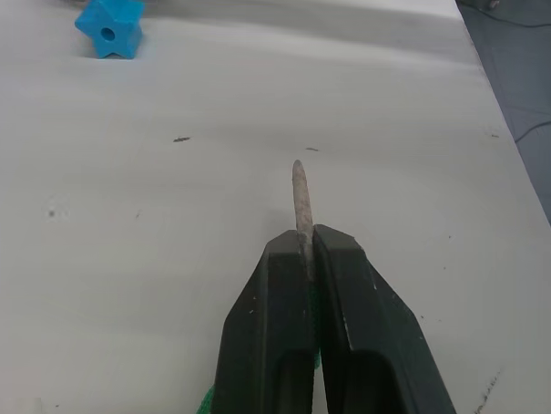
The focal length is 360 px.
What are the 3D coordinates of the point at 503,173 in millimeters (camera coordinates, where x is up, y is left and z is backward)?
(16, -110, -174)

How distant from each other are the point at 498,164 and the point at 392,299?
0.475 feet

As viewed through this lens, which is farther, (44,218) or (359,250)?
(44,218)

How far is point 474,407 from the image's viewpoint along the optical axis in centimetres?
10.8

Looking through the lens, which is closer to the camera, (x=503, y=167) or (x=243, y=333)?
(x=243, y=333)

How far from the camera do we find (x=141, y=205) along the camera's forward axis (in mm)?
144

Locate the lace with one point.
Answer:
[301,203]

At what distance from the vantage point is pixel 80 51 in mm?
215

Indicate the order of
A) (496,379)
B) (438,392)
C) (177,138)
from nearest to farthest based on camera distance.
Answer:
1. (438,392)
2. (496,379)
3. (177,138)

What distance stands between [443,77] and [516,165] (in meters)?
0.071

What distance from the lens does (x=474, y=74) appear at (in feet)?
0.727

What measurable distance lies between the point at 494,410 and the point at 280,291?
8.9cm

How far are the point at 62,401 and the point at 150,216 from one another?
66 mm

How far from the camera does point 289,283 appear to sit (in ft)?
0.227

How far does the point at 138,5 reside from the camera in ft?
0.673

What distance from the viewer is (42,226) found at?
137mm

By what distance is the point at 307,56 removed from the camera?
0.215m

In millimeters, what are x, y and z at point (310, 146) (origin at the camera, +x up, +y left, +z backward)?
(28, -16, -167)
